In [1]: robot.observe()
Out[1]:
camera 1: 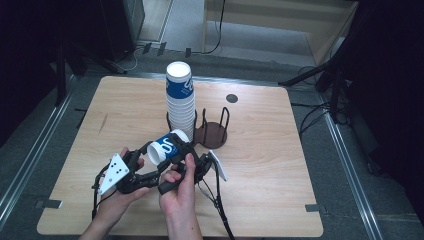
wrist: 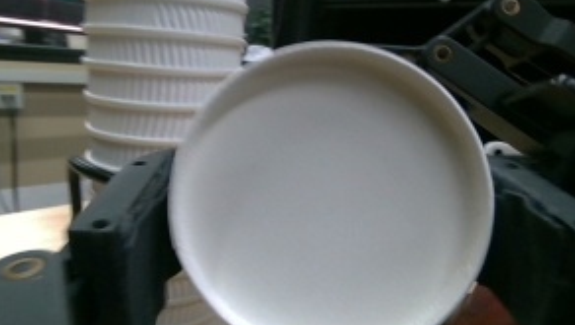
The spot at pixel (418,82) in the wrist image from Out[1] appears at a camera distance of 0.09 meters.
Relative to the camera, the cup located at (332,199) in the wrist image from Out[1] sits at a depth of 0.09 meters.
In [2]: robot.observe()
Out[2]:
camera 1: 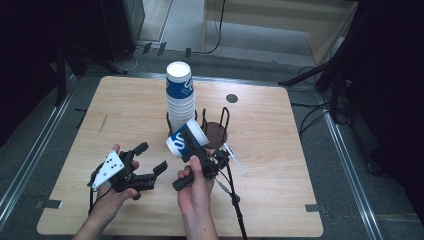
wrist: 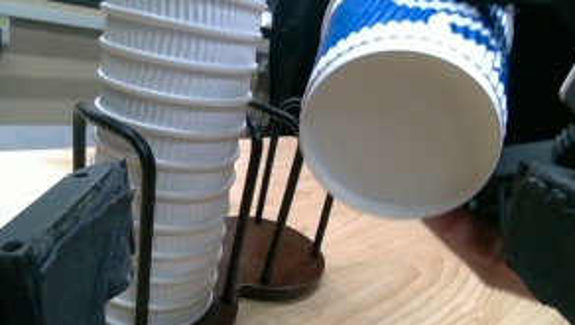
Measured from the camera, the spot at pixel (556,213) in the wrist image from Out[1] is 0.07 meters away.
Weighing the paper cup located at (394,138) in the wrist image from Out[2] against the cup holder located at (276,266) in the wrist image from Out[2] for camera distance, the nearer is the paper cup.
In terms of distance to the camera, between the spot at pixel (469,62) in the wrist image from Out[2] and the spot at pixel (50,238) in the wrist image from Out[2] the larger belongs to the spot at pixel (469,62) in the wrist image from Out[2].
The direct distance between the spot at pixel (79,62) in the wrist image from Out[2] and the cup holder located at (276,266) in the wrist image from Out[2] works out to 1.40 meters.
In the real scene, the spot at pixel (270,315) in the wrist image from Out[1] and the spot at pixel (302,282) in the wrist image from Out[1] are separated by 0.01 meters, point to point.
